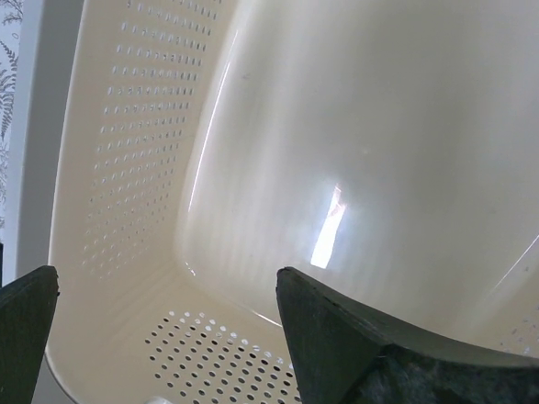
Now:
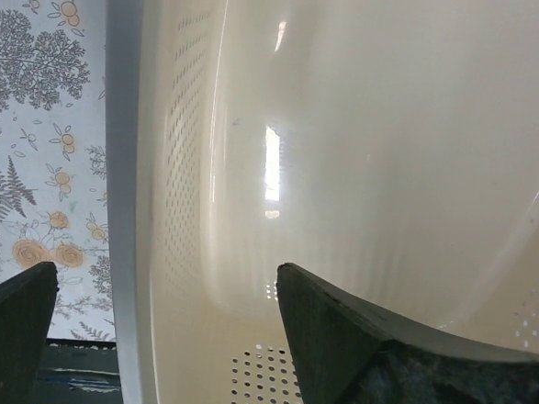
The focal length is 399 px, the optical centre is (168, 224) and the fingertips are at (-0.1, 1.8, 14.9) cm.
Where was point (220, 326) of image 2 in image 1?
[171, 286]
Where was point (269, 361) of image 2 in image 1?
[204, 329]
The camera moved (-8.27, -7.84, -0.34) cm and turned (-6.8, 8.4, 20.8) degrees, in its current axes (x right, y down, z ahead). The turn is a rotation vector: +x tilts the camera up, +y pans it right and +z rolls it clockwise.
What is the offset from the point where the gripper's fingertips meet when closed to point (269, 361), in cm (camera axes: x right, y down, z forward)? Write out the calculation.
In image 1: (204, 329)
Lens distortion: small
With the camera's turn undone = (204, 329) rotated by (6.8, -8.4, -20.8) degrees = (172, 271)
Disparity in x = 172 - 269 = -97 px
Pixels from centre = 172 - 168 = 4 px
Depth = (focal length · move right - pixels from centre · move ahead) / disparity = (399 · (-8.27) - 4 · (-0.34)) / (-97) = (-3299.73 - (-1.36)) / (-97) = -3298.37 / (-97) = 34.0 cm
Right of the camera ≈ 8.7 cm
Down from the camera ≈ 11.8 cm
From the fingertips = (right, down, depth) - fingertips = (8.7, 11.8, 34.0) - (-0.1, 1.8, 14.9) = (8.8, 10.0, 19.1) cm
Between the fingers? no
